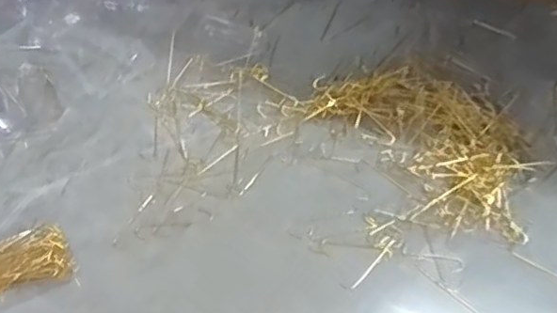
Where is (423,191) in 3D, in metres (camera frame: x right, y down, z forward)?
(0.112, 0.031, 0.514)

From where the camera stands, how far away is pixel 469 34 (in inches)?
25.72

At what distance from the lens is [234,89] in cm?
54.0

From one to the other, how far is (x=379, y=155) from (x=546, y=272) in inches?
5.99

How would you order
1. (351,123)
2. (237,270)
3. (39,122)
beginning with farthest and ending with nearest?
(351,123)
(39,122)
(237,270)

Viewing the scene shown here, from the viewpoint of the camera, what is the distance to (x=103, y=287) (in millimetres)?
408

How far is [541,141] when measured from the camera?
22.58 inches

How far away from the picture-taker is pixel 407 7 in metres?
0.666

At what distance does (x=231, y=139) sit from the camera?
0.516 meters

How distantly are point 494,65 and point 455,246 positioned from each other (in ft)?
0.705

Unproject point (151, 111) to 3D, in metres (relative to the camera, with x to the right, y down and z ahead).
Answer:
(-0.117, -0.041, 0.519)

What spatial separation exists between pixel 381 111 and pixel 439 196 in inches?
3.73

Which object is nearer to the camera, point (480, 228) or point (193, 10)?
point (480, 228)

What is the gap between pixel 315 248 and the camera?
467mm

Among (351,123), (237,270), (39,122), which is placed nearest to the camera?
(237,270)

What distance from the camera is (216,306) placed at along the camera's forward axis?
0.418 metres

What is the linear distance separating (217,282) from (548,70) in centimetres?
38.9

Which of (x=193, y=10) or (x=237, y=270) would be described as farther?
(x=193, y=10)

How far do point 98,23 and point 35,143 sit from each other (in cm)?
16.1

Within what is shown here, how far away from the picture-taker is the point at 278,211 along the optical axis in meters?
0.479

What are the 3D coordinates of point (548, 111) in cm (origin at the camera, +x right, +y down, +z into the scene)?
(23.1, -3.6, 60.0)

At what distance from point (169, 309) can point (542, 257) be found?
0.294m
